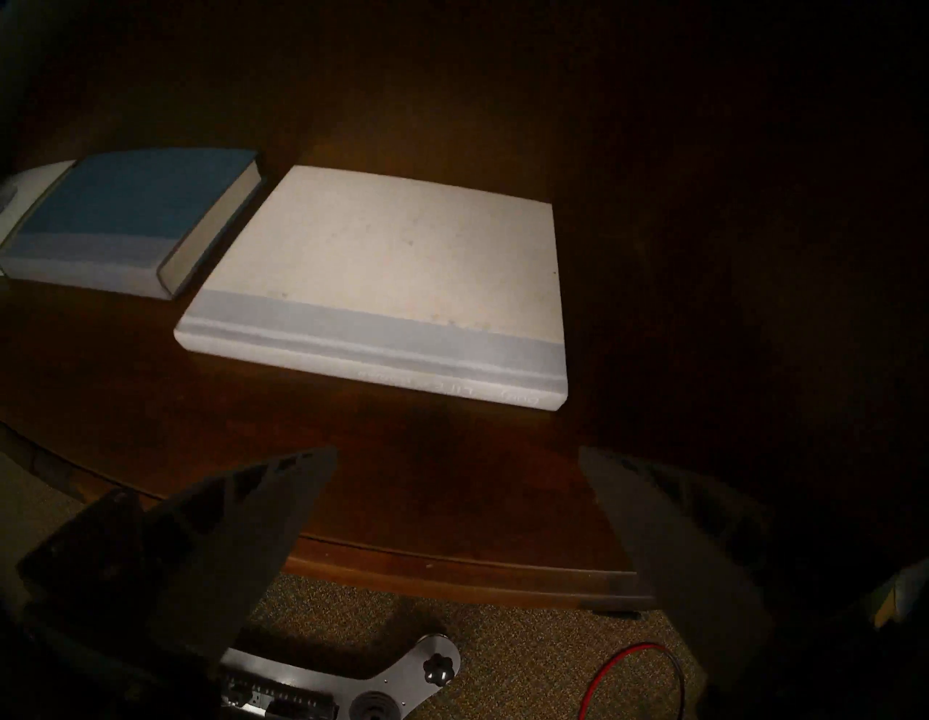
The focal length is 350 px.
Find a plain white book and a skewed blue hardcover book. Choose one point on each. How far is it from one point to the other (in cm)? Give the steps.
Plain white book: pixel (359, 276), depth ≈ 23.2 cm
Skewed blue hardcover book: pixel (130, 223), depth ≈ 22.3 cm
Offset in the image plane ≈ 19.0 cm
Depth offset = 23.2 − 22.3 = 0.9 cm
Distance = √(offset in the image plane² + depth offset²) = √(19.0² + 0.9²) = 19.0 cm
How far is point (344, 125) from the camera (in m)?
0.269
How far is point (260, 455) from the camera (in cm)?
18.2
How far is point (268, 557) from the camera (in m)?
0.074
